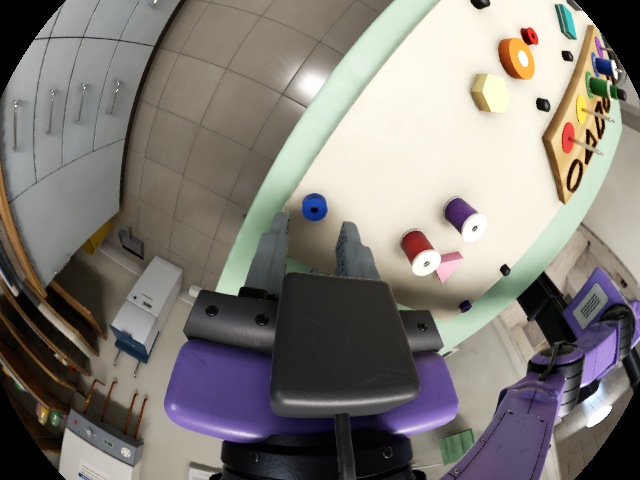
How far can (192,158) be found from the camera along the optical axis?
2.936 feet

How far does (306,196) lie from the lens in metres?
0.191

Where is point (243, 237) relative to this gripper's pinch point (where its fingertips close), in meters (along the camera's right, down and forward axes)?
(-0.083, 0.003, 0.072)

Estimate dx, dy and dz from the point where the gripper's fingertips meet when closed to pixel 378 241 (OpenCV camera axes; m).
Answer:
(0.069, 0.007, 0.066)

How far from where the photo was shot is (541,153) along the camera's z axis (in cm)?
15.0

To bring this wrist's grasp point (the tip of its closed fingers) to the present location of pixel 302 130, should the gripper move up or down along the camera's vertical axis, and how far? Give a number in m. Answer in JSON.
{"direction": "up", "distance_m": 0.090}

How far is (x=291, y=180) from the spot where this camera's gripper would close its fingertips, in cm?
6.7

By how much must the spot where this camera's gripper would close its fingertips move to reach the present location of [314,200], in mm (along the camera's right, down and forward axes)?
(0, -29, 24)

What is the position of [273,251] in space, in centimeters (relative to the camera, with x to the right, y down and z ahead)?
(-2.4, 0.6, 10.9)

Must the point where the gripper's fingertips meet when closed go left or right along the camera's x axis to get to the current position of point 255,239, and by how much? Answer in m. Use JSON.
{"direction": "left", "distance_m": 0.069}

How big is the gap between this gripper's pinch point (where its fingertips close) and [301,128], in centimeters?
9.3

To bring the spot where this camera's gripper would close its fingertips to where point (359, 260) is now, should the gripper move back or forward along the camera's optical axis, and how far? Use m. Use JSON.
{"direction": "back", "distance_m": 0.042}

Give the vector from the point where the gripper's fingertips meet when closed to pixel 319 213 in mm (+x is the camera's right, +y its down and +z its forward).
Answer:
(4, -18, 31)

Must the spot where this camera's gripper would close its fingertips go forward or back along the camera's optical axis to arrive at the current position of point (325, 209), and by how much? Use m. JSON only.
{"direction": "forward", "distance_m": 0.029}

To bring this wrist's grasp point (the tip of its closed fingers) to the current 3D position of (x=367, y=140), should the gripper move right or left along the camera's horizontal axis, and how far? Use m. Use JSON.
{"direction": "right", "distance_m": 0.045}

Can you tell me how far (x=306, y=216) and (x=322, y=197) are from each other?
0.023 metres

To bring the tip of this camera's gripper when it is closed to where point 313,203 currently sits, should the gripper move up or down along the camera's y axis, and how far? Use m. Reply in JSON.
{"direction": "up", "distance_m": 0.026}

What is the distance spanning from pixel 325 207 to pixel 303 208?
2.0 centimetres

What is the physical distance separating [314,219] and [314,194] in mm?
23

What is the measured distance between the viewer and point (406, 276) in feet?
0.849
